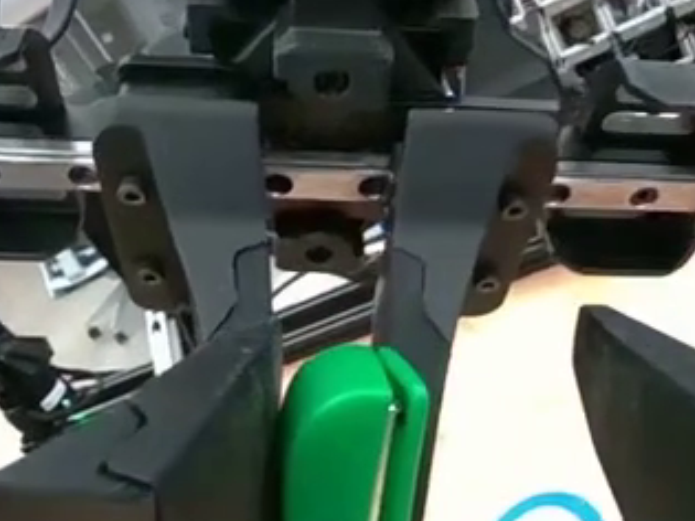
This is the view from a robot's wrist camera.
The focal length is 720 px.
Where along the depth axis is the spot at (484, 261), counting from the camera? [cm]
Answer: approx. 15.0 cm
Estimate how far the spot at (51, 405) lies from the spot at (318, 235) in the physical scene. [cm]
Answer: approx. 71.7 cm
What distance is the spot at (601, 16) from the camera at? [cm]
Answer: approx. 195.0 cm
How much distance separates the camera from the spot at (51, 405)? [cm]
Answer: approx. 79.1 cm
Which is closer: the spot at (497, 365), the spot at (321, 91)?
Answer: the spot at (321, 91)
